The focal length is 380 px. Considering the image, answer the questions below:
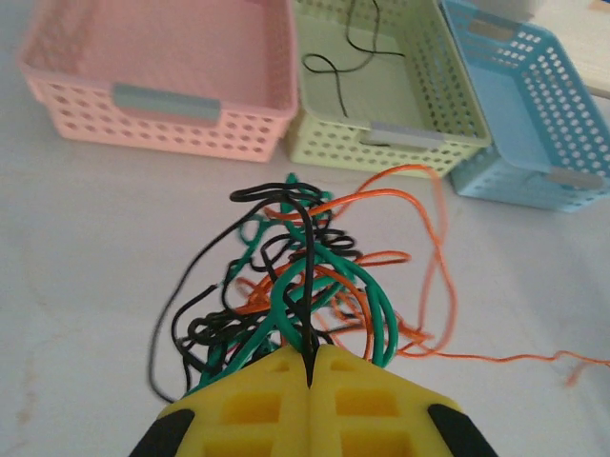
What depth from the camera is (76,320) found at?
0.888 feet

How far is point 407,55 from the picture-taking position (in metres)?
0.541

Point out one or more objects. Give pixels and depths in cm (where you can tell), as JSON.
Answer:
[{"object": "green basket", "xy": [381, 143], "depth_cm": 37.3}, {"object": "knot", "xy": [305, 276]}]

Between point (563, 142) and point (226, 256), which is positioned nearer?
point (226, 256)

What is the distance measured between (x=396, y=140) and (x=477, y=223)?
16.5 centimetres

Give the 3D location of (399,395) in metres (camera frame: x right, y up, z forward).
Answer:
(0.017, -0.031, 0.068)

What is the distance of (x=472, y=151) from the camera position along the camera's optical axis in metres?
0.404

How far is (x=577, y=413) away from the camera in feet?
1.181

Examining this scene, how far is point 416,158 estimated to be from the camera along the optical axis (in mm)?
402

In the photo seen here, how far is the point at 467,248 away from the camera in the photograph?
419 mm

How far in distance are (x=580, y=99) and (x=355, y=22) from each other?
1.091 feet

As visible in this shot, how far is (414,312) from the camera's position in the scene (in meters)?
0.359

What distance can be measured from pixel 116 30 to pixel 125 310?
1.030 feet

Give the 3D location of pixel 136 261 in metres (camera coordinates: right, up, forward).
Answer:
(-0.137, -0.027, 0.304)

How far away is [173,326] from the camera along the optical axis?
0.284 m

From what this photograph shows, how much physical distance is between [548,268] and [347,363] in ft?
1.508

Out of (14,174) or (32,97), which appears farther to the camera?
(32,97)

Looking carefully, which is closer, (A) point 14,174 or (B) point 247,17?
(A) point 14,174
